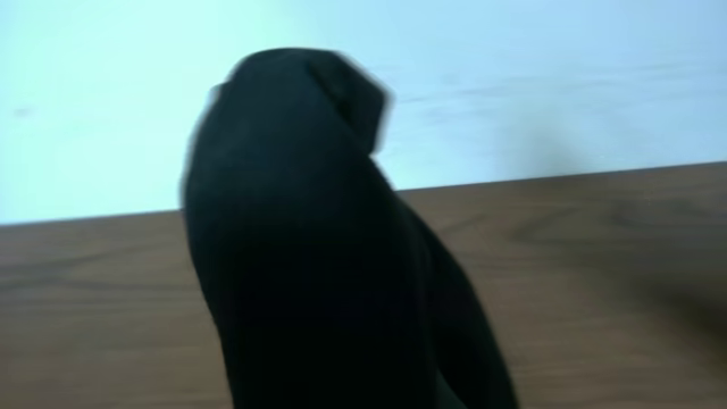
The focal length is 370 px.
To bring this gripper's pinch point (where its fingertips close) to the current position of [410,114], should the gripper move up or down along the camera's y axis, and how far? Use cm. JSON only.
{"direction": "up", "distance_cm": 14.6}

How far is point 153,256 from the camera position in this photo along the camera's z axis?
18.42 inches

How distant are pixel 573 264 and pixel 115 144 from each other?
0.571 metres

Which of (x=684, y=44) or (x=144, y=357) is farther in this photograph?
(x=684, y=44)

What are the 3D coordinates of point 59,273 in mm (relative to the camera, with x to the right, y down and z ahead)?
(-383, 85, 454)

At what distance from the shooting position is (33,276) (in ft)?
1.487

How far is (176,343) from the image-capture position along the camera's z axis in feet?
1.243

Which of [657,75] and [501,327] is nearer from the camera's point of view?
[501,327]

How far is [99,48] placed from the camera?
382 mm

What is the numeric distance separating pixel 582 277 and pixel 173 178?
1.711 feet

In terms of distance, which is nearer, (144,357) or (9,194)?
(144,357)

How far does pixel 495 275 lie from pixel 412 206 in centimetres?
14.6

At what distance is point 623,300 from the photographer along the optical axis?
15.18 inches

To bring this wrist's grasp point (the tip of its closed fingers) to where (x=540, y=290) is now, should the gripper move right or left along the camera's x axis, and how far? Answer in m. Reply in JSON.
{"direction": "right", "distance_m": 0.190}

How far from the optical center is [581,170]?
53.1 centimetres

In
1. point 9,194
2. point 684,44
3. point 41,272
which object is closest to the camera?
point 684,44

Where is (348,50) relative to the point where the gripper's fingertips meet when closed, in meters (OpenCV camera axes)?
(-0.020, -0.202, 0.305)

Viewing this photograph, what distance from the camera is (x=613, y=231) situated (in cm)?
45.6

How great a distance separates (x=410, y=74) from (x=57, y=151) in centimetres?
44.6

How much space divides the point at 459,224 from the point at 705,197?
33.7 centimetres

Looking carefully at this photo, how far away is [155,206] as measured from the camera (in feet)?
1.717

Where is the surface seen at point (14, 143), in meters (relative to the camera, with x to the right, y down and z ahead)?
(-0.430, -0.075, 0.446)

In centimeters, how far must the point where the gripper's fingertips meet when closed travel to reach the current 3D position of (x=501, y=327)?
32.2

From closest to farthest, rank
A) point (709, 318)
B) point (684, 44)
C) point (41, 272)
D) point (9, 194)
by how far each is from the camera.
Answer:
point (709, 318)
point (684, 44)
point (41, 272)
point (9, 194)

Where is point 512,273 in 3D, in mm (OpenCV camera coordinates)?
(166, 77, 420)

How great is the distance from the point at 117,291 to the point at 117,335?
6.3 centimetres

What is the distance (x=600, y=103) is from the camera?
1.513 feet
